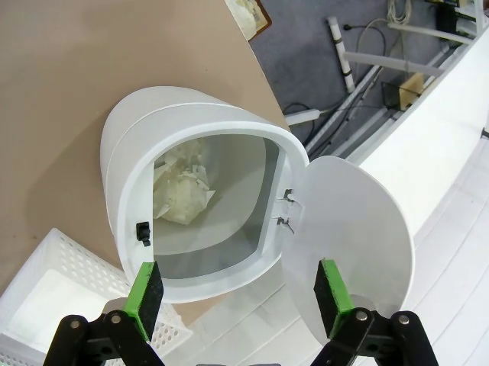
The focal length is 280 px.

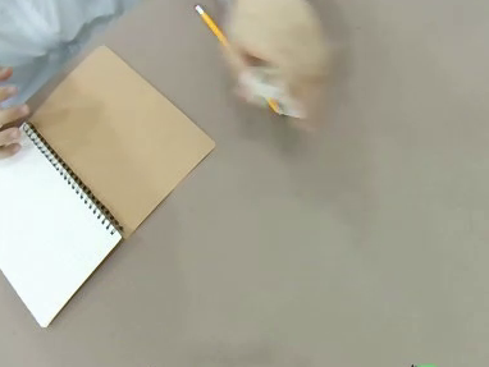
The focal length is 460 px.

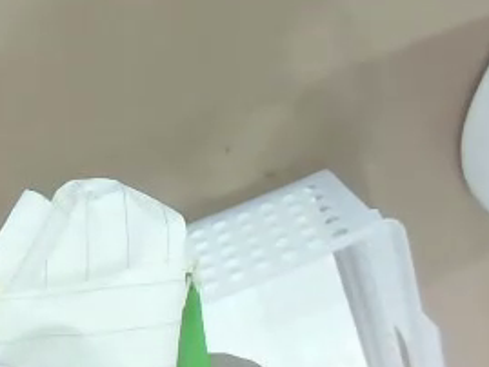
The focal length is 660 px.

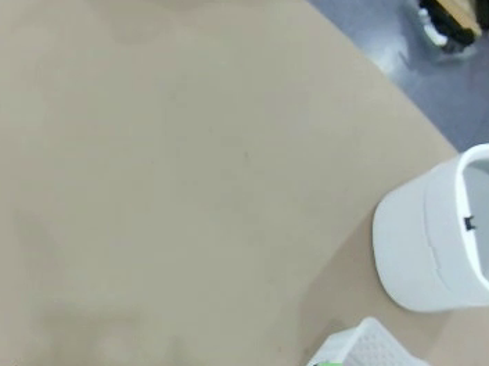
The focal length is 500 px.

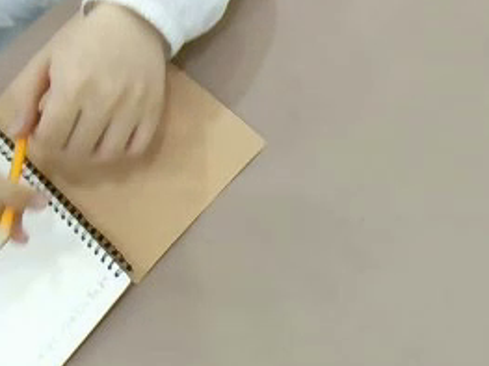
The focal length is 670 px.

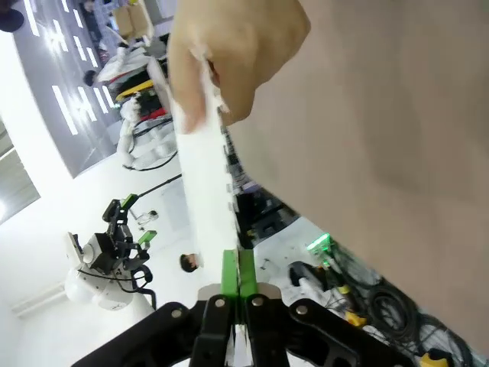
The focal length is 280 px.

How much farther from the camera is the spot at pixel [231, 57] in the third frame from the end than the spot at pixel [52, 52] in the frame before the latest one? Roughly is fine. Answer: 3in
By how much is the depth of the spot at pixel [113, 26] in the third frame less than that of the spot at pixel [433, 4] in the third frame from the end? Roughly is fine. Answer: 59in
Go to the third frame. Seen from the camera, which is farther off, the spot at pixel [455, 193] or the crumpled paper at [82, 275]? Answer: the spot at pixel [455, 193]
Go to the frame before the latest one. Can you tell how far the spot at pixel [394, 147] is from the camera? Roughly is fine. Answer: 18in
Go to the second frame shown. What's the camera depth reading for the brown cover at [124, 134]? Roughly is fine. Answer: 20in
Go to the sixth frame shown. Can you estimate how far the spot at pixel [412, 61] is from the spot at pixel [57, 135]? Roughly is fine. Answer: 153in
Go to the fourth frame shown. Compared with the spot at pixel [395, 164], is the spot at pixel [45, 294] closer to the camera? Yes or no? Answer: yes
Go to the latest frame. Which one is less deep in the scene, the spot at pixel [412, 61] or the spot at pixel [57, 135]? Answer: the spot at pixel [412, 61]
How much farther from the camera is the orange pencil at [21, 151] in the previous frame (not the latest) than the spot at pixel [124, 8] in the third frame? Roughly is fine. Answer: 7in
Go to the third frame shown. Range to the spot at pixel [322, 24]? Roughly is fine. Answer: 12in
